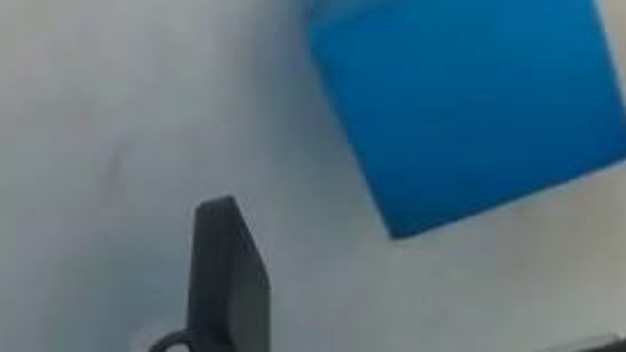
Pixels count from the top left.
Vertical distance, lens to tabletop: 281mm
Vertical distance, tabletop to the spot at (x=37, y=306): 0mm
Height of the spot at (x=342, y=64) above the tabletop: 52mm
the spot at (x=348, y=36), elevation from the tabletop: 53mm
